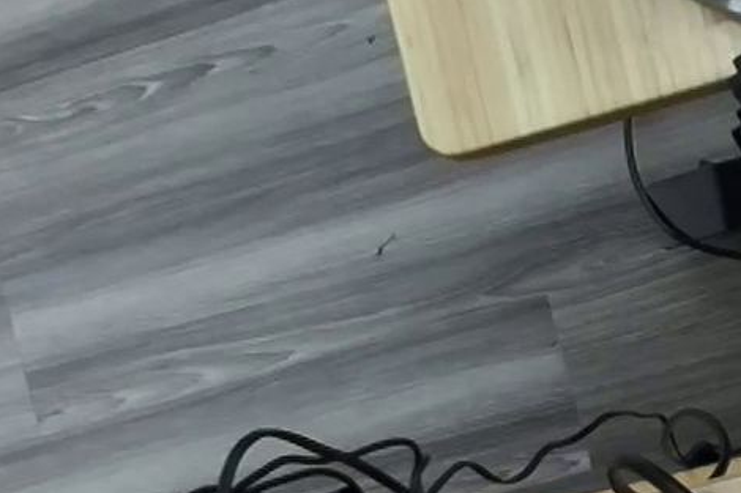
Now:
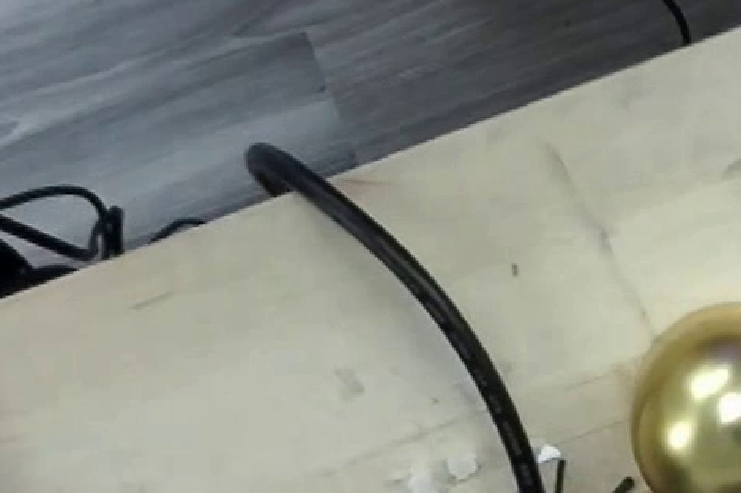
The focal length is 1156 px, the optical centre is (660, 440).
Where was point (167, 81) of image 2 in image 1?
[424, 327]
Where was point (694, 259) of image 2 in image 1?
out of view
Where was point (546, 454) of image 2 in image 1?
out of view
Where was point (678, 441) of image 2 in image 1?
out of view
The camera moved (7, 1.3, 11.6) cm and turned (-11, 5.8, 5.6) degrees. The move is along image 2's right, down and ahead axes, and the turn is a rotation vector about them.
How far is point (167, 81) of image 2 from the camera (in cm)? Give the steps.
In image 1: (424, 327)
Lens distortion: small
Corrected for the turn = (424, 327) rotated by (11, -5.8, -5.6) degrees = (266, 121)
Parallax in x = 266 − 167 = 99 px
Pixels from centre = 266 − 660 = -394 px
Depth = (focal length × move right − pixels from centre × move ahead) / parallax = (1156 × 7 − (-394) × 11.6) / 99 = (8092 − (-4570.4)) / 99 = 12662.4 / 99 = 127.9 cm
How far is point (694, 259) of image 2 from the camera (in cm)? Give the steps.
In image 1: out of view, so can't triangulate
Depth ≈ 38.9 cm
